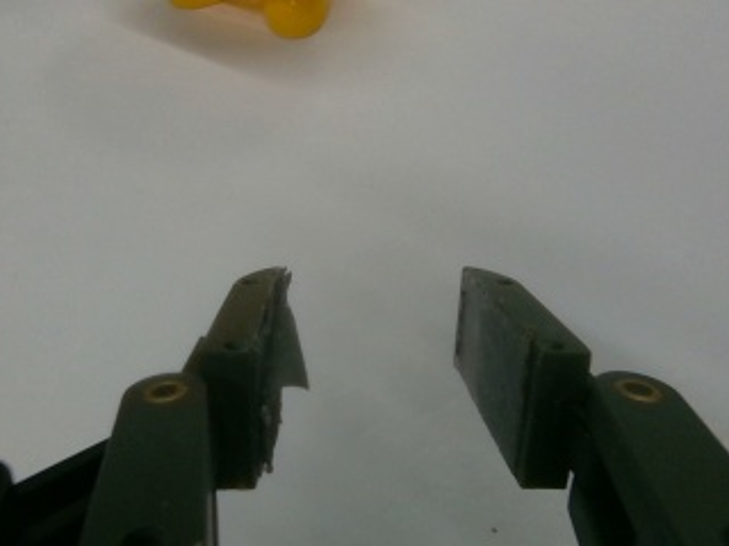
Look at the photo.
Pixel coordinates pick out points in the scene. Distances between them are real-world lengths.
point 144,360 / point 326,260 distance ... 7 centimetres
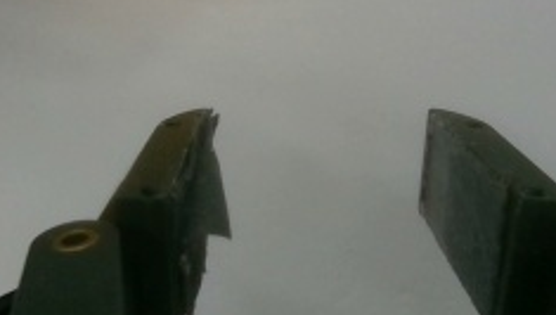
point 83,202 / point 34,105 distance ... 5 centimetres
